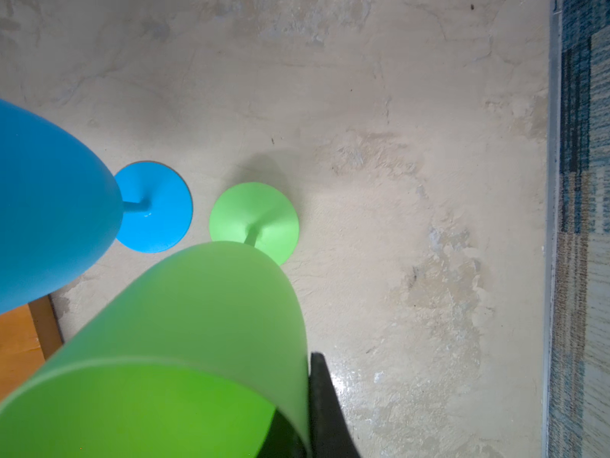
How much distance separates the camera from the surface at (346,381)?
Roughly 25.6 cm.
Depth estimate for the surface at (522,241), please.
Roughly 26.1 cm.
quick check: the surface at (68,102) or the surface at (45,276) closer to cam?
The surface at (45,276).
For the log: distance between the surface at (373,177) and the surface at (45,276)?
Roughly 22.8 cm.
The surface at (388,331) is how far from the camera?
Roughly 25.6 cm.
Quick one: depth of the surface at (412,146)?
Roughly 24.6 cm.
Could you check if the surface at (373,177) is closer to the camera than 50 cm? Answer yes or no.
Yes.
